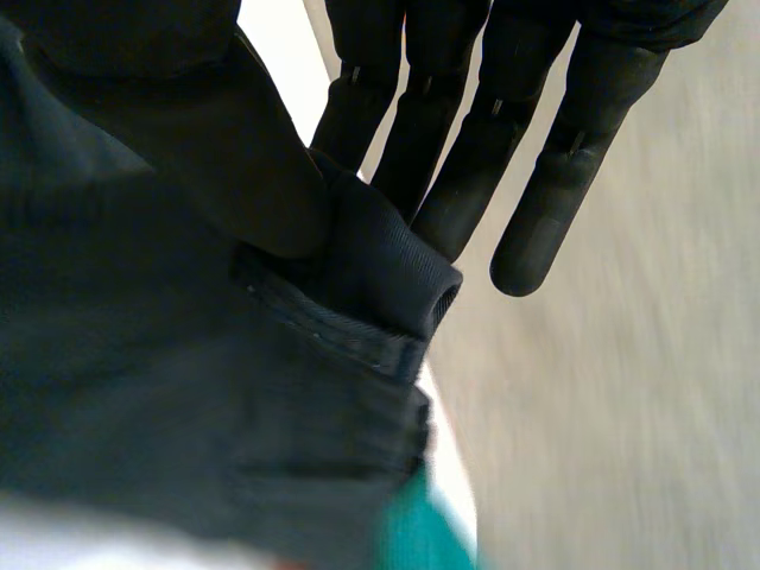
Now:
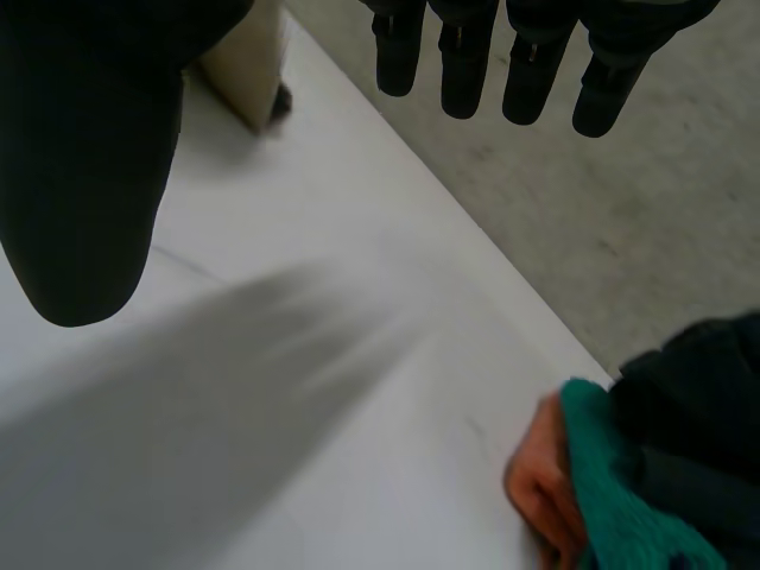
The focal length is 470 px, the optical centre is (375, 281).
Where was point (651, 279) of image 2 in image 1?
[529, 395]
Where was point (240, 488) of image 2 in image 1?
out of view
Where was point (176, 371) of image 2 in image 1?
out of view
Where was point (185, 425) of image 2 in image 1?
out of view
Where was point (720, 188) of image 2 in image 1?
[613, 338]
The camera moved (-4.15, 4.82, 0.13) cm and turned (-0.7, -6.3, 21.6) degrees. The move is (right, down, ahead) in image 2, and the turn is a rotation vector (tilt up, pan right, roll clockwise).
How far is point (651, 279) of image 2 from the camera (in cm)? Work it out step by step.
Same point in image 1: (529, 395)
Lens distortion: small
Corrected for the turn = (529, 395) rotated by (0.7, 6.3, -21.6) degrees = (619, 317)
Parallax in y = 317 - 279 = 38 px
Pixels from centre = 317 - 281 = 36 px
Depth = (focal length * move down - pixels from centre * move ahead) / parallax = (470 * 4.82 - 36 * 0.13) / 38 = (2265.4 - 4.68) / 38 = 2260.72 / 38 = 59.5 cm
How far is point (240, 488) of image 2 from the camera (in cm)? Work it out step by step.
Same point in image 1: out of view, so can't triangulate
Depth ≈ 17.8 cm
